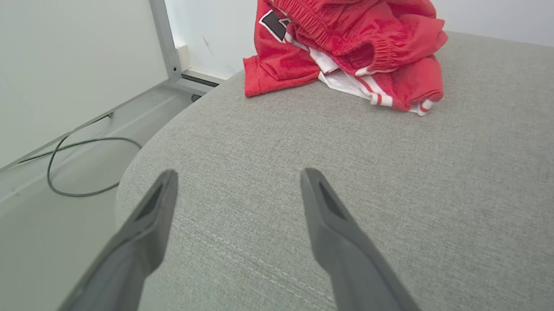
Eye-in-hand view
Input: I'm trying to figure out if the spot at pixel (336,240) or the spot at pixel (540,130) is closer to the camera. Which?
Output: the spot at pixel (336,240)
Input: What's the range from the camera to the spot at pixel (168,197)? A rough figure will do.
Output: around 90mm
Input: Estimate the true distance between the spot at pixel (390,83) and the spot at pixel (168,197). A rough figure will do.
Output: around 277mm
Input: How far away does the spot at pixel (390,83) sit from the point where this was shot? A rough figure will do.
Output: around 313mm
Input: Compared with the spot at pixel (447,82), is the spot at pixel (522,119) closer to the camera? True or false?
Output: true
Input: Estimate the distance between the camera and the spot at pixel (210,100). A rough figure will do.
Output: around 365mm
